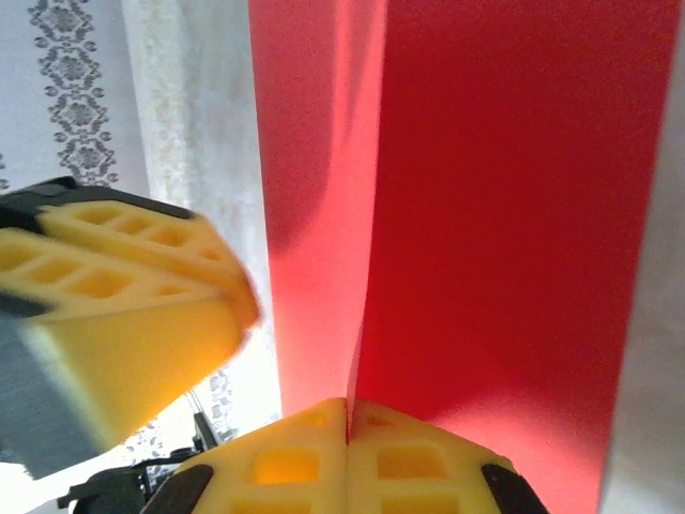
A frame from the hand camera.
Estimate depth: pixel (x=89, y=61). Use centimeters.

I'd say 57.9 centimeters.

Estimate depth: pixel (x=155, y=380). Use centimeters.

I'd say 9.1 centimeters.

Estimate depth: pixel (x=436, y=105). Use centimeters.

I'd say 10.4 centimeters.

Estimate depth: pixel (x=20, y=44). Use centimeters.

I'd say 54.0 centimeters.

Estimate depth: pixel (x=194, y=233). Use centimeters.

I'd say 11.8 centimeters.

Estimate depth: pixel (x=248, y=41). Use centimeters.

I'd say 20.3 centimeters.

